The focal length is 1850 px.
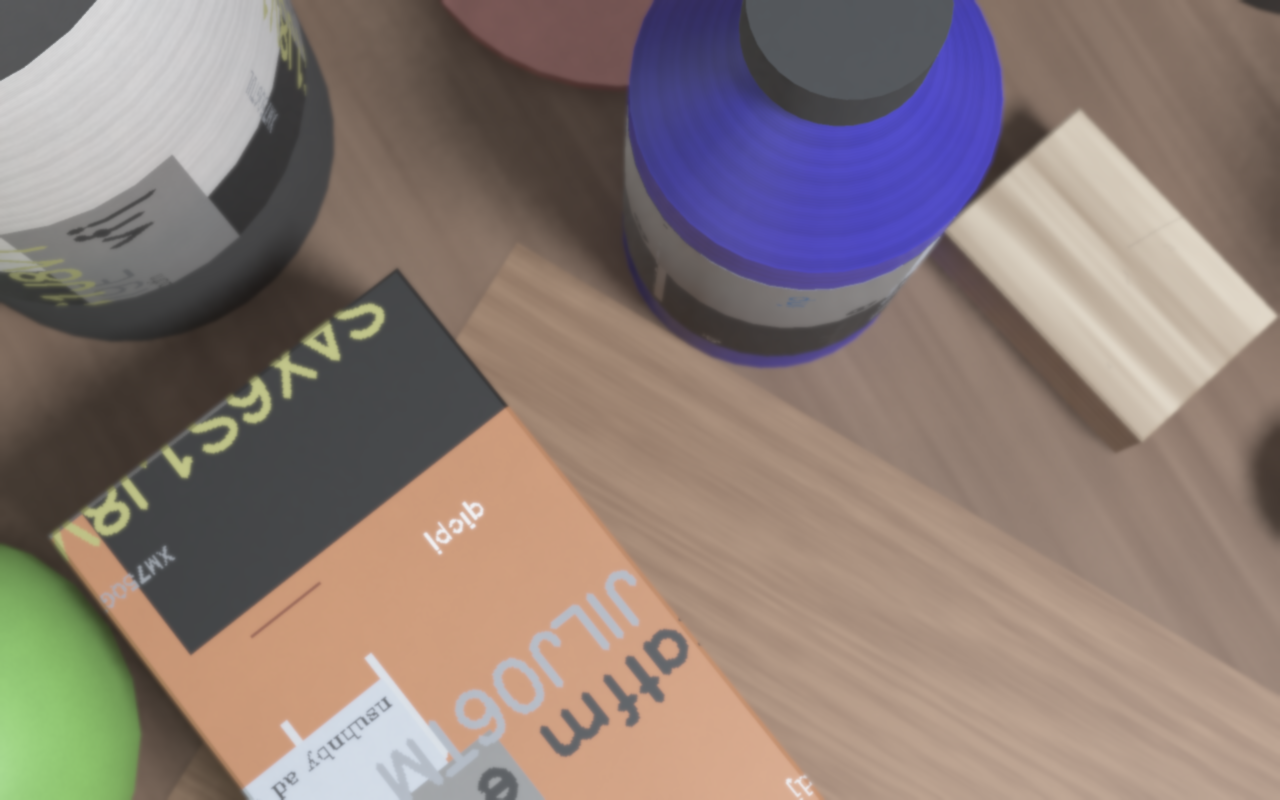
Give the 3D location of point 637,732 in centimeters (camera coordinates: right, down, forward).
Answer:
(0.0, 5.8, 32.1)

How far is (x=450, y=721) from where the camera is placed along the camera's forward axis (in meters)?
0.321

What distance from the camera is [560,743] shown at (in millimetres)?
320

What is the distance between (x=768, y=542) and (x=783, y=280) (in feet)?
0.311

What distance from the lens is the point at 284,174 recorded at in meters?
0.360

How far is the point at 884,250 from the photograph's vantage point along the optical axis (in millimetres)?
301

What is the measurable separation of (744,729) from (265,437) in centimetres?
9.8

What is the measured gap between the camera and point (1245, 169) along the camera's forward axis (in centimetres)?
40.5

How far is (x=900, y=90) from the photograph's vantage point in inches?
10.45

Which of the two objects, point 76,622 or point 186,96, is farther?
point 76,622

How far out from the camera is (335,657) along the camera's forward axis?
322 mm

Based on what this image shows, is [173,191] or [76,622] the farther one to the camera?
[76,622]

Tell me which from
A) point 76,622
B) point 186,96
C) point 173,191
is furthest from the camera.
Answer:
point 76,622

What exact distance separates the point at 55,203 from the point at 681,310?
0.418 feet

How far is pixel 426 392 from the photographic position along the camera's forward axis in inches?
12.95

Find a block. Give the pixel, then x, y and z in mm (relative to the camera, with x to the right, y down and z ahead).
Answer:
[1100, 283], at (94, -24, 379)

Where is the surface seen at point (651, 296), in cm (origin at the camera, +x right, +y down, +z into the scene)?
(0.2, -2.1, 38.4)

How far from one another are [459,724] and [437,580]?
0.025 meters
